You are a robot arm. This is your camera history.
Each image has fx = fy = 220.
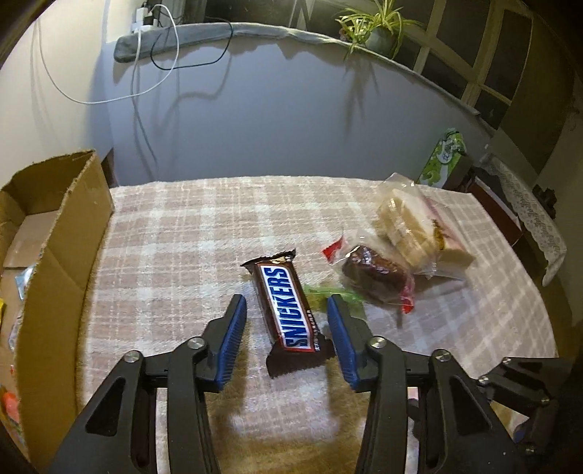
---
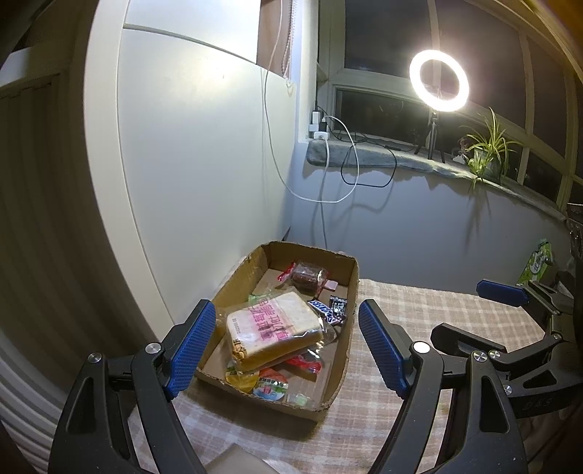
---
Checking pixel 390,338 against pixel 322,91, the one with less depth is pixel 390,338.
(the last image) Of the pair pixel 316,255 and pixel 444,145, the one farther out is pixel 444,145.
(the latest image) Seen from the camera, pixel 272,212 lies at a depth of 61.6 centimetres.
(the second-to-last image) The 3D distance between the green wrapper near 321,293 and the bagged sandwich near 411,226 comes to 8.7 centimetres.
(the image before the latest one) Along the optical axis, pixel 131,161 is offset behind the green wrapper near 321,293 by 35.9 centimetres.
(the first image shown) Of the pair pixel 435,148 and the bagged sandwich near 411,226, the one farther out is pixel 435,148.
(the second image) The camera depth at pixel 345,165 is 68.0 centimetres.
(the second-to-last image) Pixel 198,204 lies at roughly 18.9 centimetres from the camera.
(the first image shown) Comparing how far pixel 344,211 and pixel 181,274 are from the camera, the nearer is pixel 181,274.
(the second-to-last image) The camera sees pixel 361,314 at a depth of 15.0 centimetres.
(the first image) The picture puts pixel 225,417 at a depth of 9.2 centimetres.
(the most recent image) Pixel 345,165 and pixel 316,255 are 42.8 centimetres apart.
